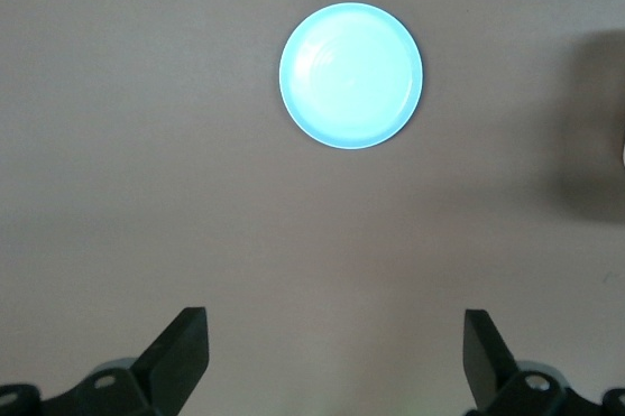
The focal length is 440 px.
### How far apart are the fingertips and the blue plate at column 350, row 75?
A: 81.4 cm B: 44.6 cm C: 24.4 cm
B: 44.6 cm

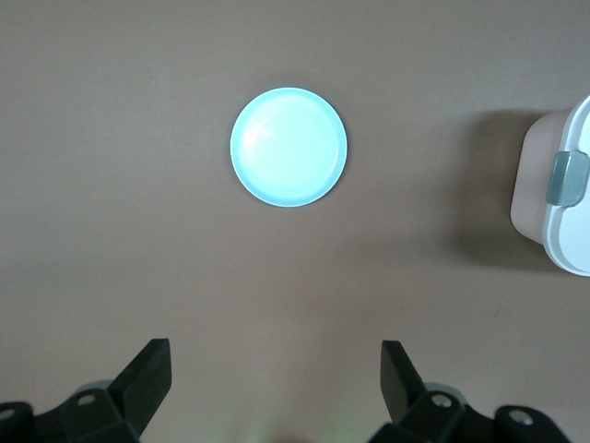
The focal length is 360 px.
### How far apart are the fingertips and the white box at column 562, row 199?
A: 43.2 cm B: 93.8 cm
A: 43.2 cm

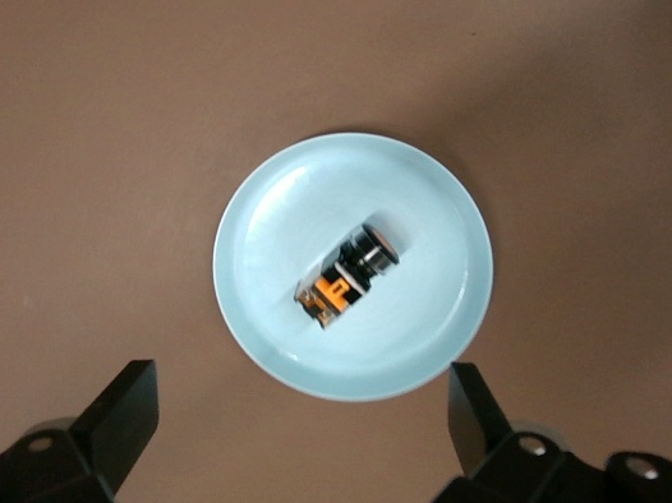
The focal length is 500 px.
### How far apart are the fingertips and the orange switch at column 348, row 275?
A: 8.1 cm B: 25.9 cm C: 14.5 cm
C: 14.5 cm

